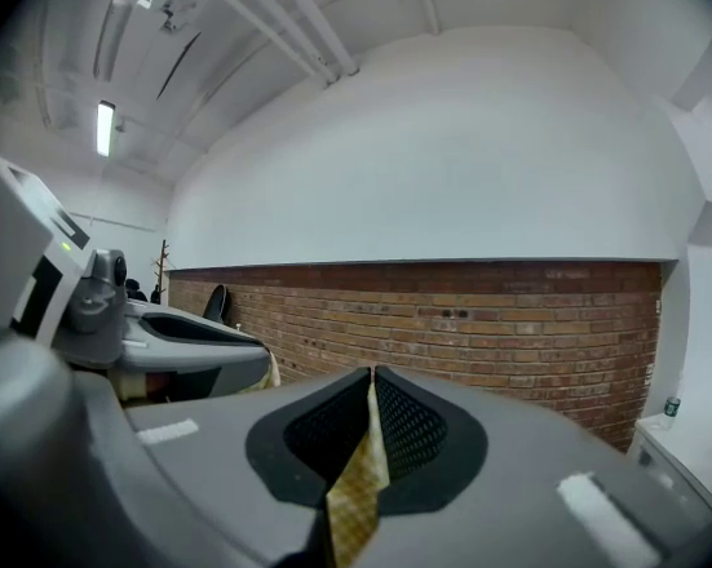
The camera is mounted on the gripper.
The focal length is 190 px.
less depth (pixel column 533, row 202 vs pixel column 385, row 91):
Pixel column 533, row 202.
nearer item, pixel column 238, row 346 vs pixel column 328, row 329:
Pixel column 238, row 346.
lens-to-pixel column 509, row 187 distance:
0.553 m.
viewer distance to pixel column 264, row 204:
1.215 m.
distance from camera to pixel column 447, row 147:
0.664 m.
